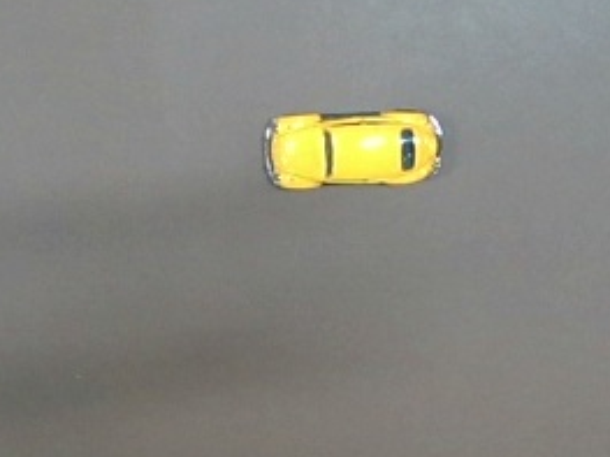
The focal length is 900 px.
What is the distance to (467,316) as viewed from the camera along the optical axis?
61.7 centimetres

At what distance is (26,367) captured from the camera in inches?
24.99

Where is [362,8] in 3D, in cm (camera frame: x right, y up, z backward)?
(3.8, 14.3, -59.2)

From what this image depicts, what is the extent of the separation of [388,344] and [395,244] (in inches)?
2.77

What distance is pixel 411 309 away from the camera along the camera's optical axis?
61.9cm

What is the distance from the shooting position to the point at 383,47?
23.44 inches

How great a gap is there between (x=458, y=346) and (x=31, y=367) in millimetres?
301

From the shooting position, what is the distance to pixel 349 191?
1.998 ft

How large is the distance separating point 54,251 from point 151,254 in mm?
68

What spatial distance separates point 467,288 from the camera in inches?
24.22

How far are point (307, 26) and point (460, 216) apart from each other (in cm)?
16.2

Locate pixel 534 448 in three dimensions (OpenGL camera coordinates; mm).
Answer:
(162, -156, -625)

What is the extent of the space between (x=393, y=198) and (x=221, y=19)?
0.536ft

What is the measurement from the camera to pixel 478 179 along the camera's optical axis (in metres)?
0.604

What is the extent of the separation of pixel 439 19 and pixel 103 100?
0.751 ft

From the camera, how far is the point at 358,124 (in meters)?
0.581

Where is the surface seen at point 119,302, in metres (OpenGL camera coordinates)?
(-0.129, -0.052, -0.628)

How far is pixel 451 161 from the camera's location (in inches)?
23.76
